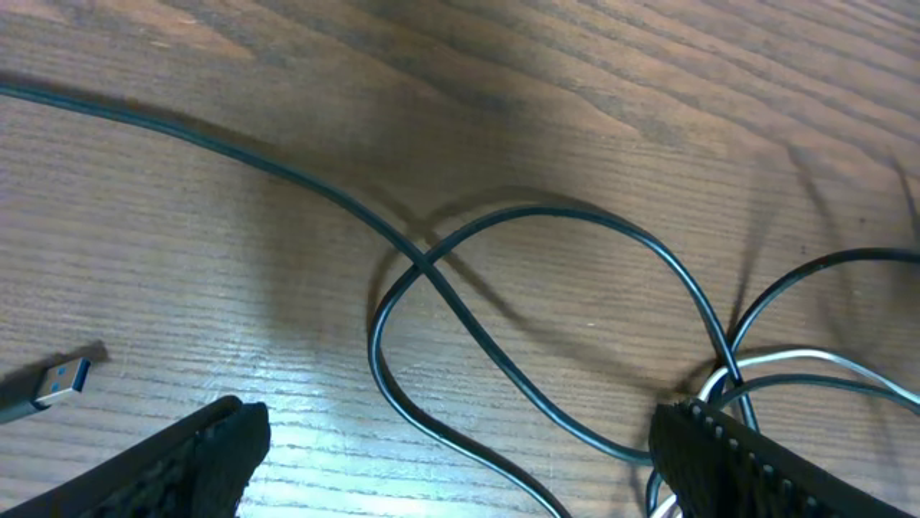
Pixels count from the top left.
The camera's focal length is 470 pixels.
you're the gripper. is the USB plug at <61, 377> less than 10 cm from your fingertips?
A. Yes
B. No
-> B.
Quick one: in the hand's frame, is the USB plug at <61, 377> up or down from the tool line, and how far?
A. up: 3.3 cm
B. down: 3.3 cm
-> B.
